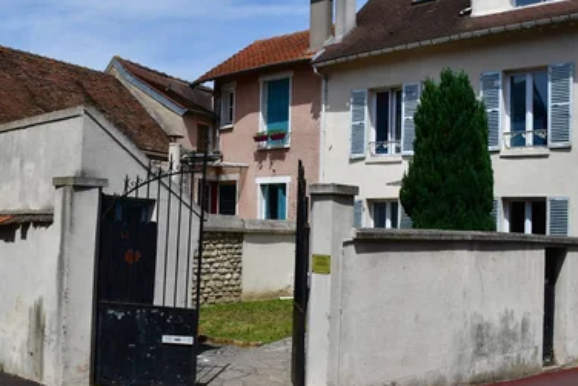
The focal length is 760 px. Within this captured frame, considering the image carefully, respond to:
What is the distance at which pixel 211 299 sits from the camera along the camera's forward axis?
56.2ft

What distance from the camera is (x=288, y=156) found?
2083 cm

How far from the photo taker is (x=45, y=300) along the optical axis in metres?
8.75

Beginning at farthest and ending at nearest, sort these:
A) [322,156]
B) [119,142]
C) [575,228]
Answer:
1. [322,156]
2. [575,228]
3. [119,142]

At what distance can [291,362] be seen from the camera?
979 cm

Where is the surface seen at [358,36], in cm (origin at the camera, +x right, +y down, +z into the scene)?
(179, -403, 1956)

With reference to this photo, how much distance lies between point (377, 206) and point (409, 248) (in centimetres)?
1010

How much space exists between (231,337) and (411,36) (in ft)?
29.2

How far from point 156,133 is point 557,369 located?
43.5 feet

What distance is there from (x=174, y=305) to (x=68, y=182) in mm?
1928

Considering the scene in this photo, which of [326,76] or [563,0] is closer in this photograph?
[563,0]

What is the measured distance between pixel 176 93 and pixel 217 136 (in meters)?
2.17

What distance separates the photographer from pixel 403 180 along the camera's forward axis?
605 inches

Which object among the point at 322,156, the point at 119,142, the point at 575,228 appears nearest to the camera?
the point at 119,142

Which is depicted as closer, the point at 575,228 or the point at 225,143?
the point at 575,228

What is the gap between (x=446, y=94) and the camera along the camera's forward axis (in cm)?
1465

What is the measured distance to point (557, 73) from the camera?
1533 cm

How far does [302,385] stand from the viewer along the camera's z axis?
824 centimetres

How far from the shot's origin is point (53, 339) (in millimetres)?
8519

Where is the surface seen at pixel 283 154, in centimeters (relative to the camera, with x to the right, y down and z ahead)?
(-15, -106, 2096)

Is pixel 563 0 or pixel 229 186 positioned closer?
pixel 563 0

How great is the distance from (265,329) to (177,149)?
7514 millimetres

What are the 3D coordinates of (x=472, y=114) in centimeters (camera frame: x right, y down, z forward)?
(353, -151, 1467)
